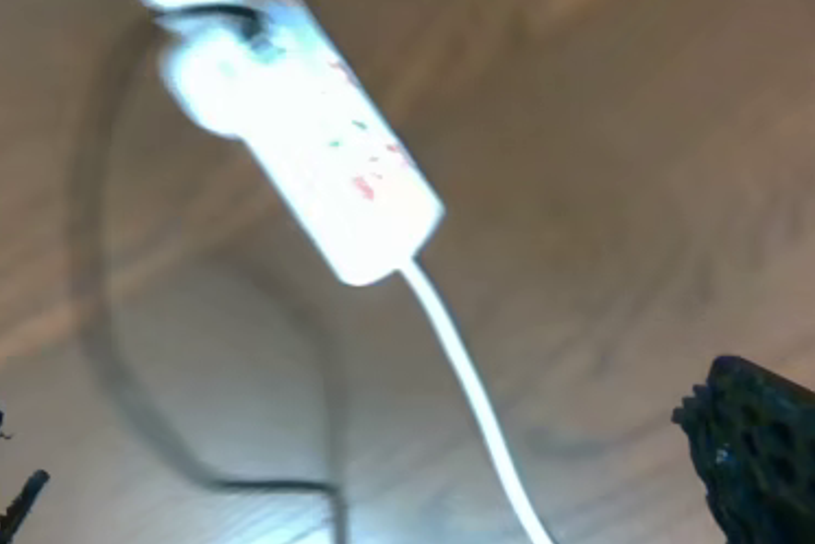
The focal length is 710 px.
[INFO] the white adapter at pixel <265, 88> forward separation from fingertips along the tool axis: 10 in.
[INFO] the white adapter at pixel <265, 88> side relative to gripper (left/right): Left.
